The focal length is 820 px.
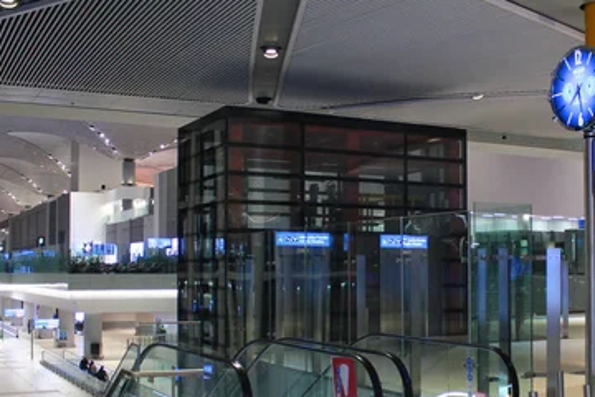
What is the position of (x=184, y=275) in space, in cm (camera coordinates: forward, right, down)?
(1438, -196, 134)

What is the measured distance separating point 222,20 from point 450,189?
672 cm

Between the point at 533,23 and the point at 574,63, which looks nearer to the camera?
the point at 574,63

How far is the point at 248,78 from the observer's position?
40.8 ft

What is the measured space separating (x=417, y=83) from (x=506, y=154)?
9.29 meters

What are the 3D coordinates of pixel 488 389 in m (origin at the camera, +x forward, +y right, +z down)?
(7.61, 1.82, 1.82)

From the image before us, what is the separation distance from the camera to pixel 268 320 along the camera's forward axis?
12746mm

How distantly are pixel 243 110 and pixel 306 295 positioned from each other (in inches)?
136

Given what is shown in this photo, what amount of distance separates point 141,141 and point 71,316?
40.7 ft

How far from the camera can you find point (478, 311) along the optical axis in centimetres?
780

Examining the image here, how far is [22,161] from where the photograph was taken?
39.6 m

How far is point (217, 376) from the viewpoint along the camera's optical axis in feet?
23.9

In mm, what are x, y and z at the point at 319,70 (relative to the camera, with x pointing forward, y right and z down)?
(12175, 336, -1882)

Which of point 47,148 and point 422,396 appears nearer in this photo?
point 422,396

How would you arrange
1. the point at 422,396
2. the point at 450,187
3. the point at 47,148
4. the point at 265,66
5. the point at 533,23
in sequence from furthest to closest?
1. the point at 47,148
2. the point at 450,187
3. the point at 265,66
4. the point at 533,23
5. the point at 422,396

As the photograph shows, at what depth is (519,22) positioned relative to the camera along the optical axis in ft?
32.6

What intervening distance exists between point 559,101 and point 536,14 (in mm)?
2859

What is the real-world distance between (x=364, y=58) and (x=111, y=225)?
88.3 ft

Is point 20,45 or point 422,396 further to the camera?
point 20,45

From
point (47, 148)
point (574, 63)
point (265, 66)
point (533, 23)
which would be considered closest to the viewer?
point (574, 63)

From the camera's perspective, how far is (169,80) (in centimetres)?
1243

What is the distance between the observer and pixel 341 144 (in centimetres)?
1428

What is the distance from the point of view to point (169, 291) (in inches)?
1010
